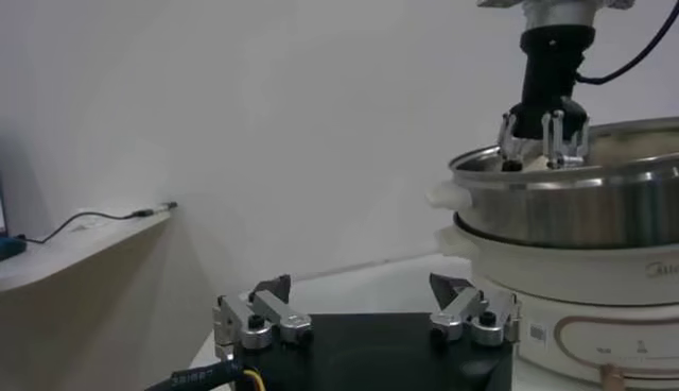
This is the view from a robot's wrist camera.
(1) Of the two, the spot at column 191, row 309 and the spot at column 114, row 34, which is closest to the camera?
Solution: the spot at column 114, row 34
(2) please estimate depth for the spot at column 221, row 101
No need to be exact. Don't use digits.
Solution: twenty-seven inches
(3) What distance is there between the spot at column 558, row 359 and the spot at column 56, row 166? No need to be exact. Don't use digits.
Solution: thirty-six inches
(4) Which has the larger depth value, the spot at column 56, row 166 or the spot at column 558, row 359?
Solution: the spot at column 56, row 166
